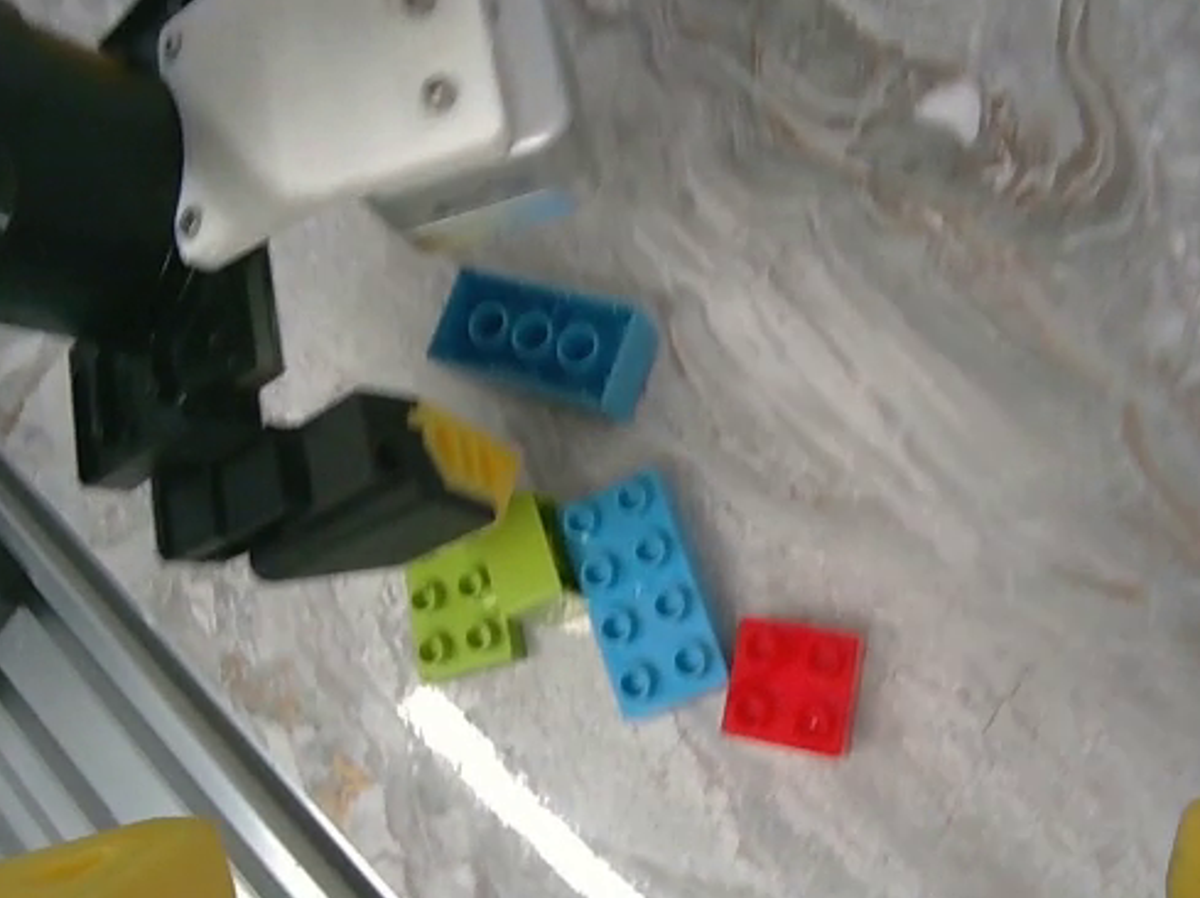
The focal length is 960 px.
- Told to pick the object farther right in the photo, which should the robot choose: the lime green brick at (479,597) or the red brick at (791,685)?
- the red brick
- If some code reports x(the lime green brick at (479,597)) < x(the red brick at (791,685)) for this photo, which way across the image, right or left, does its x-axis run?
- right
